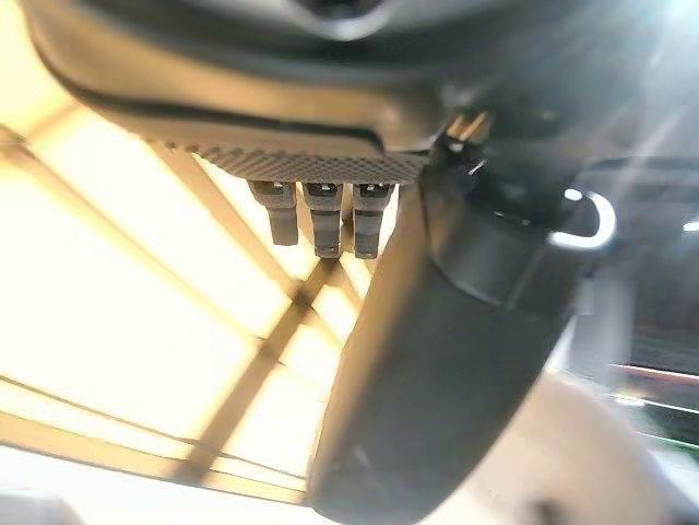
Prompt: the surface at <535, 128> or the surface at <363, 461> nearer to camera
Response: the surface at <535, 128>

Prompt: Estimate the camera's range to the surface at <545, 338>. Roughly is fine. Spell it out.
Response: seven centimetres

Prompt: Estimate how far from the lens the surface at <448, 284> is. Roughly is fine. Spell it out.
Response: six centimetres

Prompt: Camera-to-surface at <390, 286> range? Roughly is fine. Spell it out.
Response: seven centimetres

Prompt: Estimate the camera's range to the surface at <459, 451>. Roughly is fine. Spell it out.
Response: eight centimetres

Prompt: How far away does the surface at <449, 268> sit from the point where this was shot? Roughly is fine. Spell it out.
Response: six centimetres

